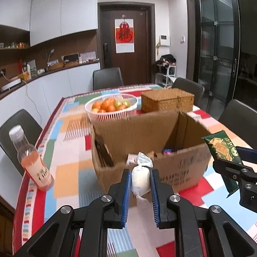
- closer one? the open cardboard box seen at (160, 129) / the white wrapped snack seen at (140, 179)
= white wrapped snack
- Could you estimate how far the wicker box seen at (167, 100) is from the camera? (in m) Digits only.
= 0.60
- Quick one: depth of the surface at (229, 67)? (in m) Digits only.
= 1.14
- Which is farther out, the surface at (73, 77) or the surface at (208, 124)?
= surface at (73, 77)
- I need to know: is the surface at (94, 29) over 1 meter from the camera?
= yep
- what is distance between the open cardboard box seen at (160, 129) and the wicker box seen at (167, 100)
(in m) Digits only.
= 0.29
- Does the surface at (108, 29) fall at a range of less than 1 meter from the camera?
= nope
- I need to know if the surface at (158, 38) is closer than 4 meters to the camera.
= yep
